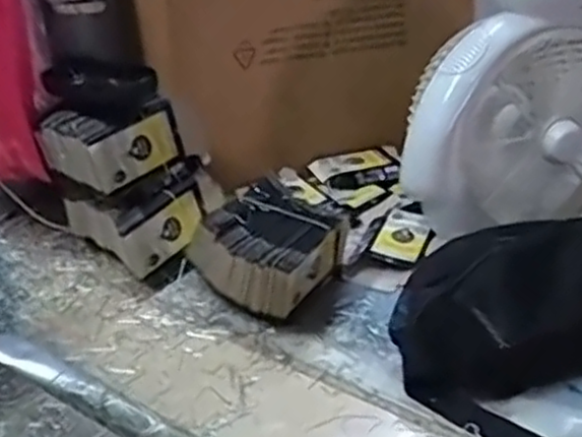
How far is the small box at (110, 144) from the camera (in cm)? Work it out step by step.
Edge pixels: (43, 156), (180, 141)
True span ~ 12.8 cm
Span in pixels = sqrt((180 - 43)**2 + (156 - 141)**2) = 138 px
Focal length ~ 750 px
Distance from the camera = focal length * true span / span in pixels = 750 * 12.8 / 138 = 69.6 cm
